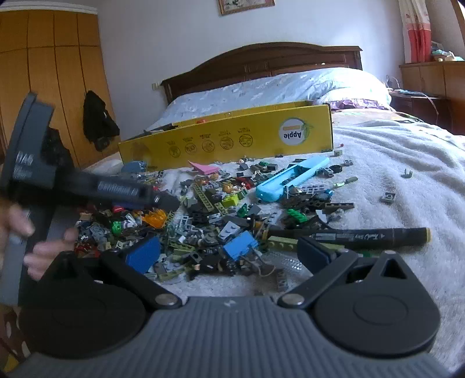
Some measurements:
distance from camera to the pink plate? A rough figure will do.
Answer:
0.40 m
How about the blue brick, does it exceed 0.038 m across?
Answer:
nope
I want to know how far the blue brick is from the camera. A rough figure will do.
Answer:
0.17 m
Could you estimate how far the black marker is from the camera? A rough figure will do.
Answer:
0.15 m
